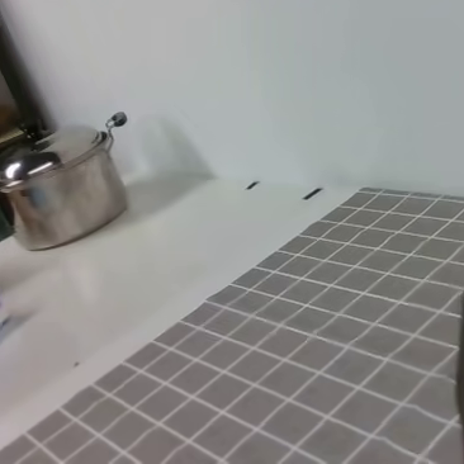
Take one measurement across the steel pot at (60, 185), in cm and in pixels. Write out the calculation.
Real size: about 18.1 cm
Opposite edges: (41, 138), (81, 236)
Size in the image = sqrt((81 - 41)^2 + (236 - 138)^2) = 106 px
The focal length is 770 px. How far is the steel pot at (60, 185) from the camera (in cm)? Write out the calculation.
Distance from the camera = focal length * real size / size in the image = 770 * 18.1 / 106 = 131.5 cm
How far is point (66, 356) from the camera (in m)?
0.862
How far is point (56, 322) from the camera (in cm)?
96.0
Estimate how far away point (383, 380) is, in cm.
63.7
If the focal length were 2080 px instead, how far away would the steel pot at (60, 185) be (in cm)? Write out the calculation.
Distance from the camera = focal length * real size / size in the image = 2080 * 18.1 / 106 = 355.2 cm
